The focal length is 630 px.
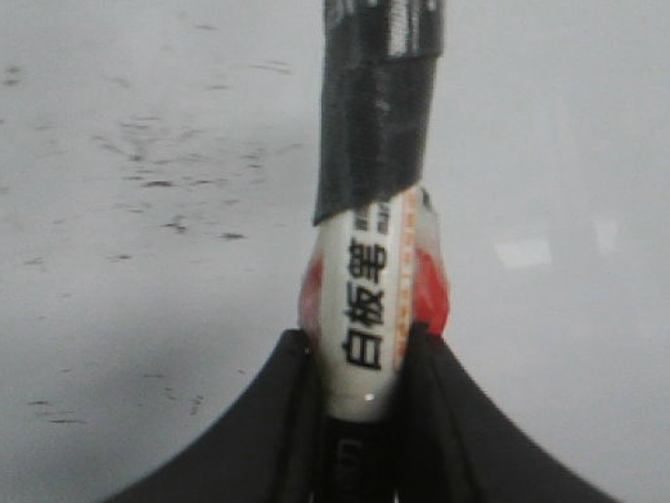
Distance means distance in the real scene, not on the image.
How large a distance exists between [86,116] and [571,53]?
15.6cm

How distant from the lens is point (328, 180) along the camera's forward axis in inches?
3.81

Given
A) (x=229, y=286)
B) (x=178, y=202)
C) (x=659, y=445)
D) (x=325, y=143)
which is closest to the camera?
(x=325, y=143)

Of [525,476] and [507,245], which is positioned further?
[507,245]

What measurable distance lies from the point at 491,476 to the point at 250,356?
0.192m

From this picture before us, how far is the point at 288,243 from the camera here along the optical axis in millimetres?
230

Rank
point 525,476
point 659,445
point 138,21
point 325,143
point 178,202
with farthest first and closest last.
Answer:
point 659,445
point 178,202
point 138,21
point 325,143
point 525,476

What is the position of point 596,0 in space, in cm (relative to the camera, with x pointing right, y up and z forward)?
(8.3, 8.0, 19.6)

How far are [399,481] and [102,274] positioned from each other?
15.4 centimetres

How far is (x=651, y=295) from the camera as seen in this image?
264mm

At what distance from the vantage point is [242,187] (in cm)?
21.5

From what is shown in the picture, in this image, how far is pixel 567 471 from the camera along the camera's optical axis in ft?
0.249

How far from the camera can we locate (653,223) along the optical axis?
0.244 m

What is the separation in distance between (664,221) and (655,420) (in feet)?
0.387

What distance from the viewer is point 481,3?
0.630 feet

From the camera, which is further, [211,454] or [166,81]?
[166,81]

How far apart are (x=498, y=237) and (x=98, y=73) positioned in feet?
0.491

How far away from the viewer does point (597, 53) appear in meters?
0.206

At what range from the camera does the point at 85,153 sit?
202 mm

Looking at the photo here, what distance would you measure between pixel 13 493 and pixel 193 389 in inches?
3.78

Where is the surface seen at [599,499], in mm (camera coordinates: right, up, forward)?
(29, -27, 70)

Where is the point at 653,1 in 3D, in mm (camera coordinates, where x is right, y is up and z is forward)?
(103, 80, 198)
